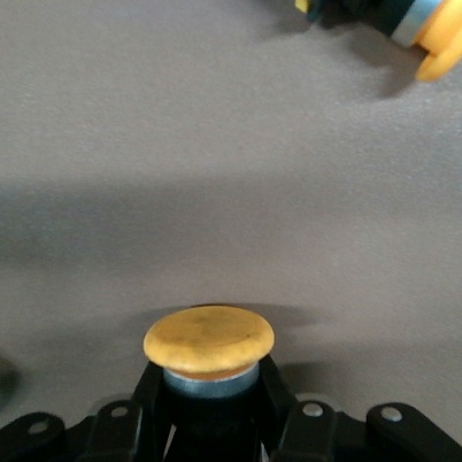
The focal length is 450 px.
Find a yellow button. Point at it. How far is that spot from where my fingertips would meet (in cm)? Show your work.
Where the fingertips would meet: at (214, 372), depth ≈ 16.4 cm
Yellow button: at (209, 341), depth ≈ 12.3 cm
Ahead = object depth − fingertip depth = 12.3 − 16.4 = -4.1 cm
Right of the fingertips ≈ 0.1 cm
Down from the fingertips ≈ -2.4 cm
Total distance = √(ahead² + right² + down²) = √((-4.1)² + 0.1² + (-2.4)²) = 4.8 cm
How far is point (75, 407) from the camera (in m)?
0.162
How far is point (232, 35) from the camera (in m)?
0.139
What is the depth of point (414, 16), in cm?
11.0
